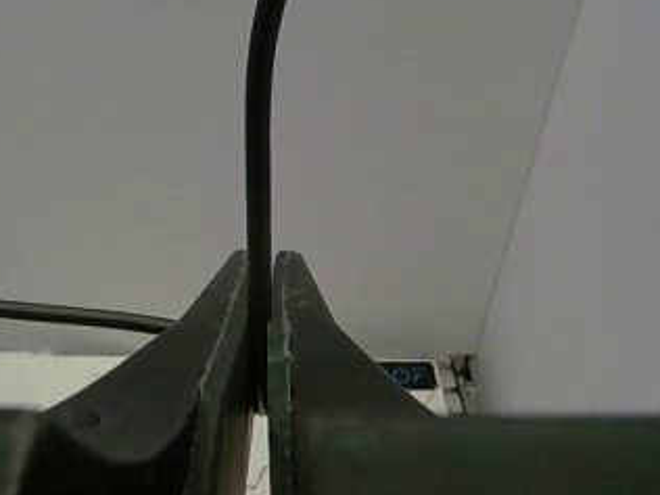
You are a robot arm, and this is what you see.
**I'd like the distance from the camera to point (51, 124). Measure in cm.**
Approx. 61 cm.

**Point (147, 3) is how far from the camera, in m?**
Approx. 0.55 m.

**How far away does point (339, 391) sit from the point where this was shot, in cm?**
Approx. 9 cm.

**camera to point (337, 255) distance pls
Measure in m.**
Approx. 0.72 m.

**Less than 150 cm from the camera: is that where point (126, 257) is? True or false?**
True.

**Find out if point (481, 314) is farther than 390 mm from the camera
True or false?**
True.

